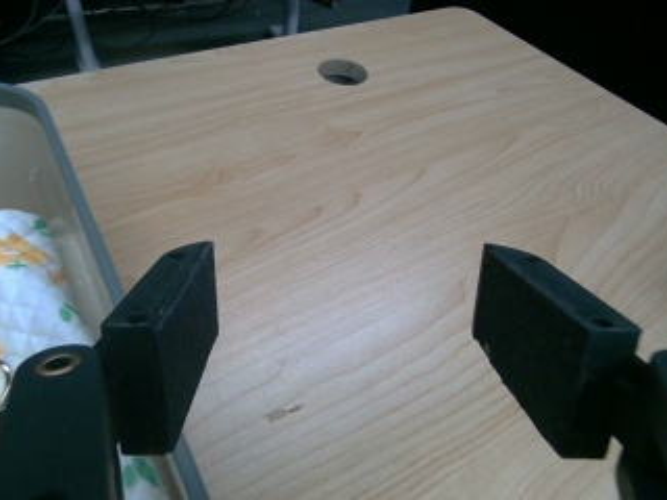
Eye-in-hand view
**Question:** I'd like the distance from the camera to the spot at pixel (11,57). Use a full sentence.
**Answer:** The spot at pixel (11,57) appears at a camera distance of 58.6 in.

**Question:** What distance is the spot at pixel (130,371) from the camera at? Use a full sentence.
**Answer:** From the viewpoint of this photo, the spot at pixel (130,371) is 2.7 in away.

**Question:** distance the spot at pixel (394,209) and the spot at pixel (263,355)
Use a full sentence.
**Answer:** distance from the spot at pixel (394,209) to the spot at pixel (263,355) is roughly 5.8 in

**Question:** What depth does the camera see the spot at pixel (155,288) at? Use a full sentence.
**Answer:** The spot at pixel (155,288) is at a depth of 3.1 in.

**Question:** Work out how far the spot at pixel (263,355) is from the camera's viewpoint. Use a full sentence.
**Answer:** The scene depth at the spot at pixel (263,355) is 9.5 in.

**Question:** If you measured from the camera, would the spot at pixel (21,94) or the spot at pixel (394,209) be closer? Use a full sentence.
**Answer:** The nearer to the camera, of the spot at pixel (21,94) and the spot at pixel (394,209), is the spot at pixel (21,94).

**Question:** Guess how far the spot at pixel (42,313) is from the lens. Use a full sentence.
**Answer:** The spot at pixel (42,313) has a depth from the camera of 7.6 in.

